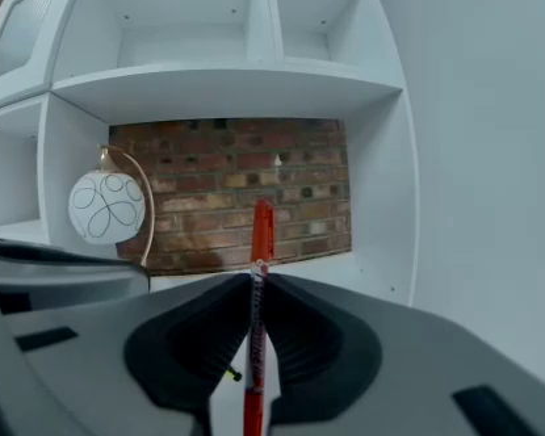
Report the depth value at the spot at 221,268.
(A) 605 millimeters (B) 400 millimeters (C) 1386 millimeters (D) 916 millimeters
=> A
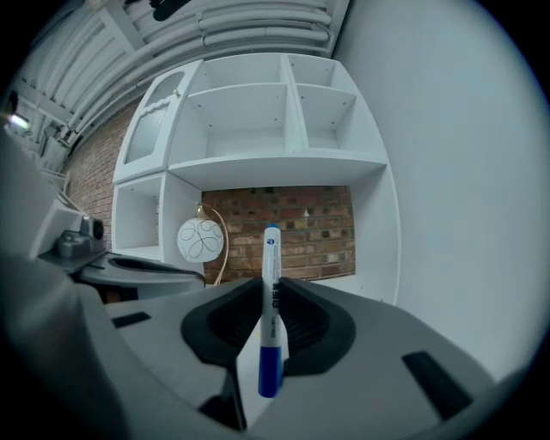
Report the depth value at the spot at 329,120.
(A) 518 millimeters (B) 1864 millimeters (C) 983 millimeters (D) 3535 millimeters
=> A
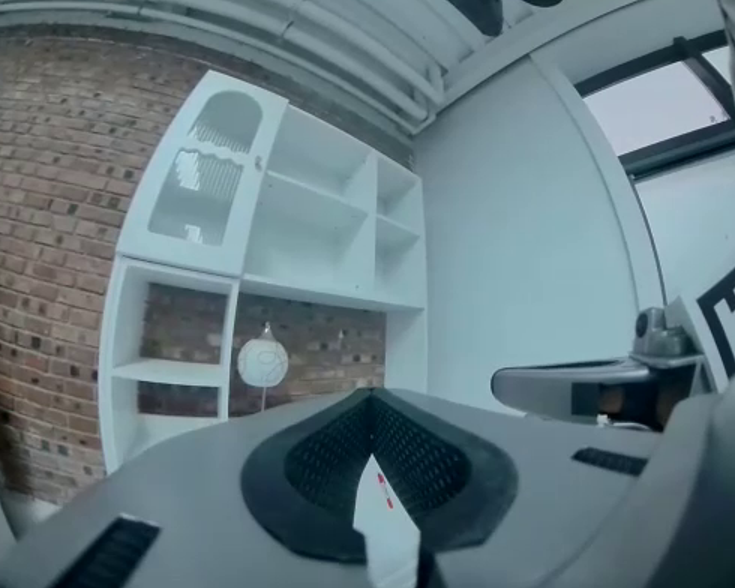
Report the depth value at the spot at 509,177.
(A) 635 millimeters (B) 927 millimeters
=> B
